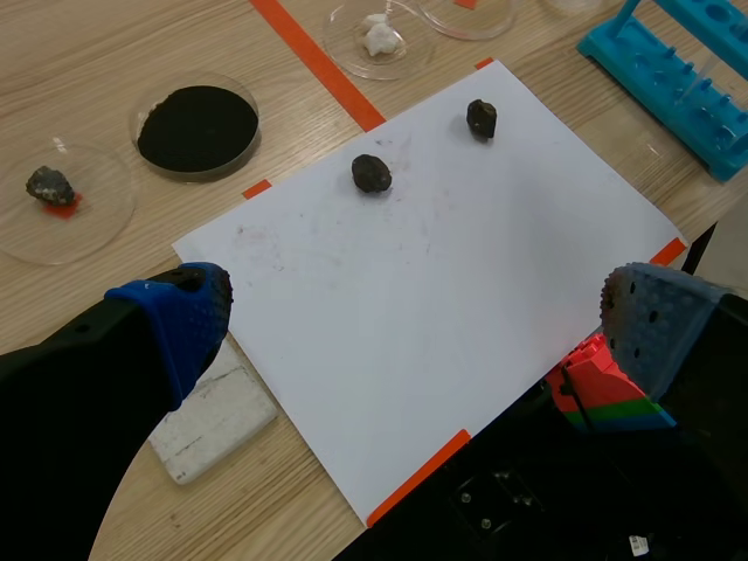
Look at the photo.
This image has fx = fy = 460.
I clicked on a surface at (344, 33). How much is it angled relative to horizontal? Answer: 1 degree.
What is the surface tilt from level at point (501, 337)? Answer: 0 degrees.
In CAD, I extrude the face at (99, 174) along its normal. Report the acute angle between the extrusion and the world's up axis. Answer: 0 degrees.
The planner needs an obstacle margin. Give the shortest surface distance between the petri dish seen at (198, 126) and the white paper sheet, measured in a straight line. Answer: 0.026 meters.
